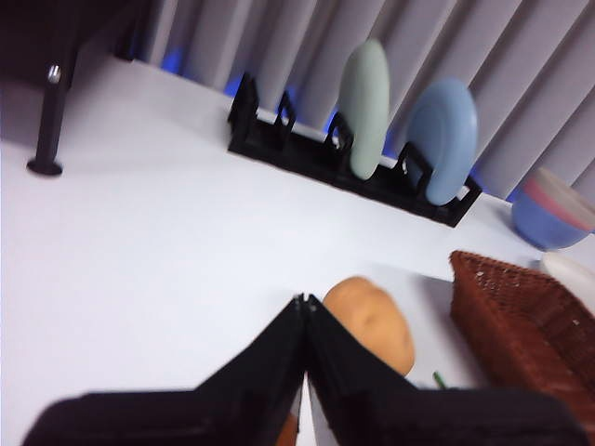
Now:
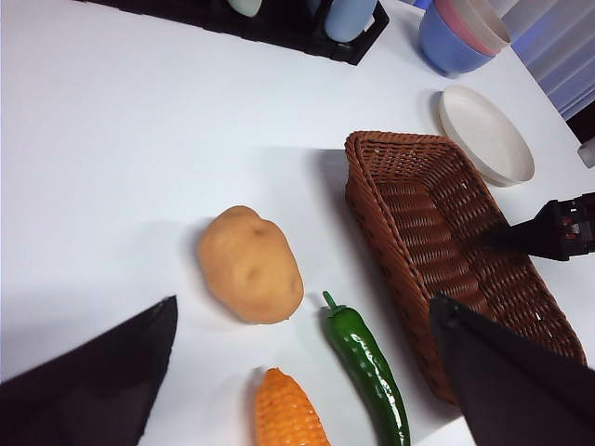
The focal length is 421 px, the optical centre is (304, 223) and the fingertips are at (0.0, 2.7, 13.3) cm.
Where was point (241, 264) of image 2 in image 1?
[359, 311]
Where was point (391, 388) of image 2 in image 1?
out of view
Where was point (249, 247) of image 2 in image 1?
[367, 298]
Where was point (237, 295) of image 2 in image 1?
[357, 333]
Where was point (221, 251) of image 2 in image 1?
[343, 300]
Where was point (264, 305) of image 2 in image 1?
[379, 349]
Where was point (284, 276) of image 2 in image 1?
[398, 329]
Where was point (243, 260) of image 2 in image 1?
[361, 307]
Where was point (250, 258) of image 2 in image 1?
[367, 307]
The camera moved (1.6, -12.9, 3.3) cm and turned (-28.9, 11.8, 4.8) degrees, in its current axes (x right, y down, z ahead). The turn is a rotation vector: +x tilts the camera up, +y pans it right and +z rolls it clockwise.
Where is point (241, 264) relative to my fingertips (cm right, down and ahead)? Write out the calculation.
In image 1: (359, 311)
Lens distortion: small
Corrected for the turn = (359, 311) rotated by (28.9, -11.8, -4.8) degrees = (268, 92)
Disparity in y = 92 - 264 = -172 px
Pixels from centre = 92 - 223 = -131 px
Depth = (focal length * move down - pixels from centre * move ahead) / disparity = (421 * (-12.9) - (-131) * 3.3) / (-172) = (-5430.9 - (-432.3)) / (-172) = -4998.6 / (-172) = 29.1 cm
Right of the camera = (x - centre x) * depth / focal length = (241 - 304) * 29.1 / 421 = -4.4 cm
Down from the camera = (y - centre y) * depth / focal length = (264 - 223) * 29.1 / 421 = 2.8 cm
From the fingertips = (right, down, depth) - fingertips = (-4.4, 2.8, 29.1) - (0.0, 2.7, 13.3) = (-4.4, 0.1, 15.8) cm
Is that point where the fingertips would close? no
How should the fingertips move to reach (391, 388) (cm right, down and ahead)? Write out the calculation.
In image 1: out of view, so can't triangulate
Estimated depth: about 32.6 cm
Right of the camera = (x - centre x) * depth / focal length = (391 - 304) * 32.6 / 421 = 6.7 cm
Down from the camera = (y - centre y) * depth / focal length = (388 - 223) * 32.6 / 421 = 12.8 cm
From the fingertips = (right, down, depth) - fingertips = (6.7, 12.8, 32.6) - (0.0, 2.7, 13.3) = (6.7, 10.1, 19.3) cm
Is that point where the fingertips would close? no
